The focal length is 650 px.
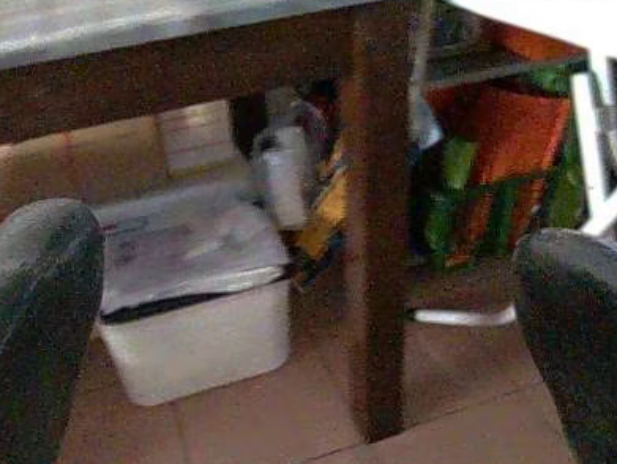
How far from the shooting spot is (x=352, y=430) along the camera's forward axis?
0.990 m

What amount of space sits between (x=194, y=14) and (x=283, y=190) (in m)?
0.563

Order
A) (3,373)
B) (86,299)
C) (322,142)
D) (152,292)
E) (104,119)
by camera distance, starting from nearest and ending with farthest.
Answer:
(3,373)
(86,299)
(104,119)
(152,292)
(322,142)

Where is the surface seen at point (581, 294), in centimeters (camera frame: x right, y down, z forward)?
(3.6, 0.8, 8.5)

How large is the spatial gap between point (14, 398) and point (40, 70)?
19.59 inches

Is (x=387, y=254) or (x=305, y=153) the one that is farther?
(x=305, y=153)

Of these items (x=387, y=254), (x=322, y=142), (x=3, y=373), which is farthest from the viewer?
(x=322, y=142)

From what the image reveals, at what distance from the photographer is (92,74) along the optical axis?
520 mm

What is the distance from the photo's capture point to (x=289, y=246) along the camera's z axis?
1166 mm

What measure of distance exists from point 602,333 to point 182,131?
1055 millimetres

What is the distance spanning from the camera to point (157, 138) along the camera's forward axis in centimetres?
104.7

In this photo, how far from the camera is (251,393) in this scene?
3.456 ft

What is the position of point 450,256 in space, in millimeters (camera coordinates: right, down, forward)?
(267, 46, 1211)

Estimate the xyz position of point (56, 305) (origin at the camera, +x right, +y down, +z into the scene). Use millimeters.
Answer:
(-31, 9, 77)

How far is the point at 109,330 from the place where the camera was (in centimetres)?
91.2

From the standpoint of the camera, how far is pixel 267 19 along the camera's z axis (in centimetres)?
55.1

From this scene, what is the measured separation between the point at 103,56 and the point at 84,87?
1.28 inches

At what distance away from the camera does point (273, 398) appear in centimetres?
104.4

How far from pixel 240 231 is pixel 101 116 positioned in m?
0.464

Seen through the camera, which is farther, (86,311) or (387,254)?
(387,254)

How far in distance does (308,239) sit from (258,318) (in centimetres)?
20.1

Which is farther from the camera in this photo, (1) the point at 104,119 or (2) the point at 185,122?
(2) the point at 185,122

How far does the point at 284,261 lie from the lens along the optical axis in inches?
37.27
